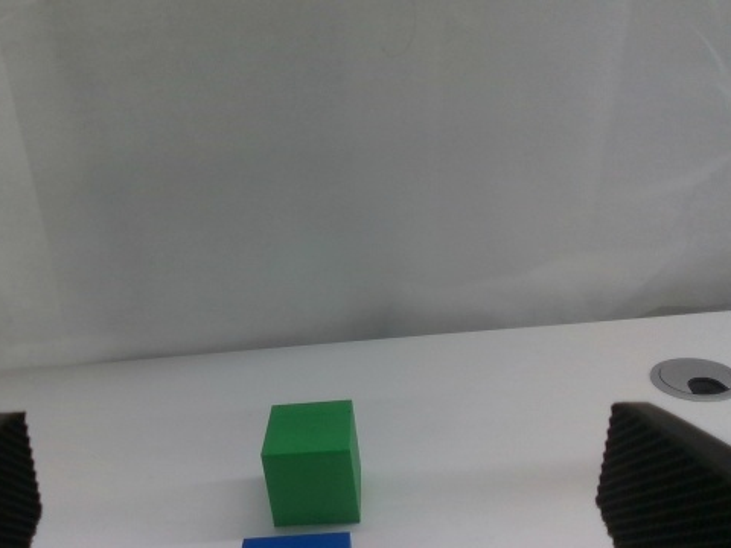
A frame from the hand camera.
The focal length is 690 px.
Would moving the gripper 30 centimetres in its pointing direction leave it still before the green cube?
Answer: no
